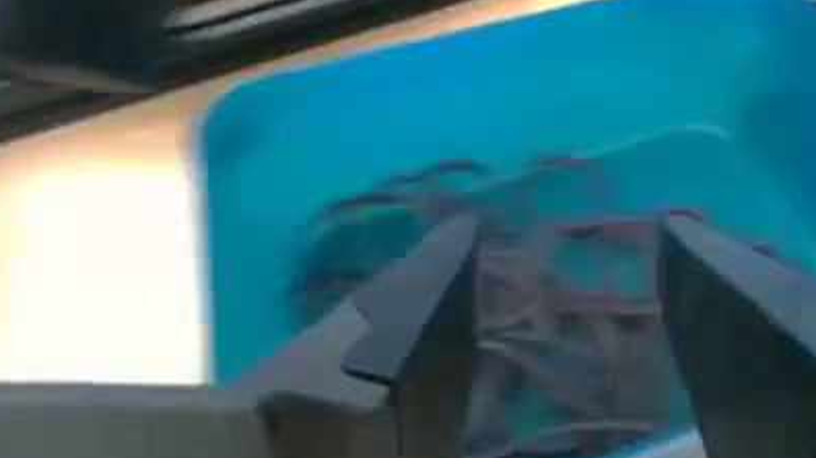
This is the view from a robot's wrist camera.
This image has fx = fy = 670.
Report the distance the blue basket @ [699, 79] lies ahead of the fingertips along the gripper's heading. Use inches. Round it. About 5 in
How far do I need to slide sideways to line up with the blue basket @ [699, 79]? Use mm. Right 57 mm
